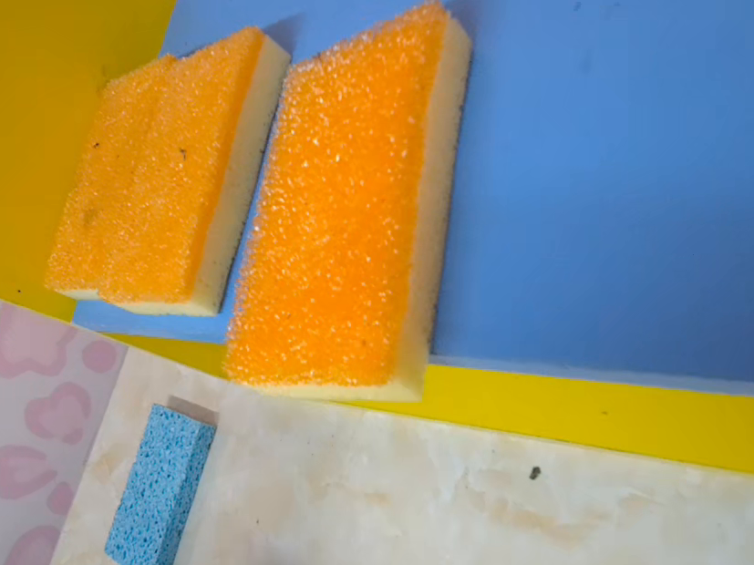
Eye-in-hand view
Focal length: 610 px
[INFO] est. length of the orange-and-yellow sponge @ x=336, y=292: 0.117 m.
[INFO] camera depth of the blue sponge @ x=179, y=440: 0.472 m.
